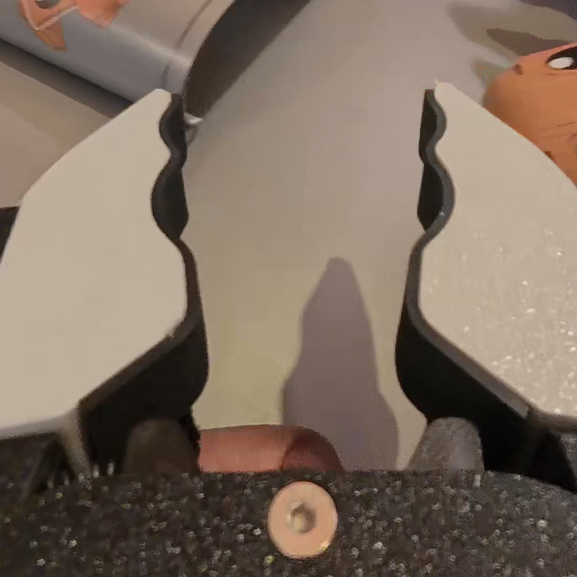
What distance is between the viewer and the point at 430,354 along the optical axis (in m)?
0.075

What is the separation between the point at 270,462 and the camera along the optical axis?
16.2cm

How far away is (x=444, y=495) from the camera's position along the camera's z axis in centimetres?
5.8

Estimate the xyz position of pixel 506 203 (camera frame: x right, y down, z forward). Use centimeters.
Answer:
(3.5, -1.5, 8.9)

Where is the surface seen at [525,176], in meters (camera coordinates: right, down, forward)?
(0.040, -0.020, 0.094)

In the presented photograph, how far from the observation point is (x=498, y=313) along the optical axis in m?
0.076

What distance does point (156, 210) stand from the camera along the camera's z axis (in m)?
0.092

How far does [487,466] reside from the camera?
0.077 m

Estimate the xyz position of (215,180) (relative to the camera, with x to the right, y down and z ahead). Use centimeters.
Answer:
(-2.5, -3.9, 19.2)

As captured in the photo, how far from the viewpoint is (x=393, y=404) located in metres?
0.175

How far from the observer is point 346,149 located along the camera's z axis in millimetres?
205

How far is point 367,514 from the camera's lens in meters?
0.057
